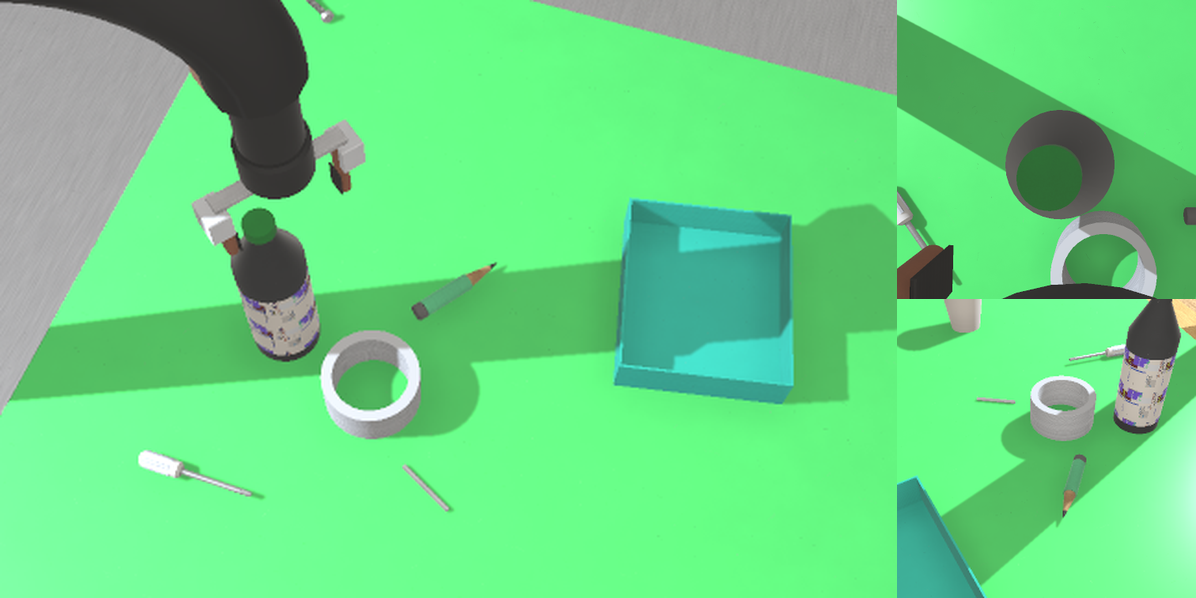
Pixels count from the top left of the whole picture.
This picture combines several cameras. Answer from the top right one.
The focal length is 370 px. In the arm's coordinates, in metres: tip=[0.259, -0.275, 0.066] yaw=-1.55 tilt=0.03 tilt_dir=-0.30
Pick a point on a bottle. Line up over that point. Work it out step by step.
Bottle: pixel (1058, 167)
Going straight down, the gripper lands at: (1086, 211)
Error right in the picture ≈ -0.014 m
Error up in the picture ≈ 0.034 m
Picture right, in the arm's axes = (cos(yaw), sin(yaw)) = (cos(-1.55), sin(-1.55)) = (0.021, -1.000)
Picture up, in the arm's axes = (-sin(yaw), cos(yaw)) = (1.000, 0.021)
Move = error right × picture right + error up × picture up = -0.014 × (0.021, -1.000) + 0.034 × (1.000, 0.021) = (0.034, 0.015) m
Target = tip + move = (0.259, -0.275) + (0.034, 0.015) = (0.293, -0.260) m
Distance to move = √(0.034² + 0.015²) = 0.037 m
Lined up to begin with (within 0.02 m)? 0.037 ≥ 0.02, so no
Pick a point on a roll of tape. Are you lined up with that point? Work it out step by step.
Roll of tape: pixel (1109, 226)
Going straight down, the gripper lands at: (1086, 211)
Error right in the picture ≈ 0.022 m
Error up in the picture ≈ -0.036 m
Picture right, in the arm's axes = (cos(yaw), sin(yaw)) = (cos(-1.55), sin(-1.55)) = (0.021, -1.000)
Picture up, in the arm's axes = (-sin(yaw), cos(yaw)) = (1.000, 0.021)
Move = error right × picture right + error up × picture up = 0.022 × (0.021, -1.000) + (-0.036) × (1.000, 0.021) = (-0.036, -0.023) m
Target = tip + move = (0.259, -0.275) + (-0.036, -0.023) = (0.223, -0.298) m
Distance to move = √((-0.036)² + (-0.023)²) = 0.043 m
Lined up (within 0.02 m)? 0.043 ≥ 0.02, so no
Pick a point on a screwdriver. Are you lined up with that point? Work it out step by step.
Screwdriver: pixel (898, 210)
Going straight down, the gripper lands at: (1086, 211)
Error right in the picture ≈ -0.186 m
Error up in the picture ≈ -0.035 m
Picture right, in the arm's axes = (cos(yaw), sin(yaw)) = (cos(-1.55), sin(-1.55)) = (0.021, -1.000)
Picture up, in the arm's axes = (-sin(yaw), cos(yaw)) = (1.000, 0.021)
Move = error right × picture right + error up × picture up = -0.186 × (0.021, -1.000) + (-0.035) × (1.000, 0.021) = (-0.039, 0.185) m
Target = tip + move = (0.259, -0.275) + (-0.039, 0.185) = (0.220, -0.090) m
Distance to move = √((-0.039)² + 0.185²) = 0.189 m
Lined up (within 0.02 m)? 0.189 ≥ 0.02, so no
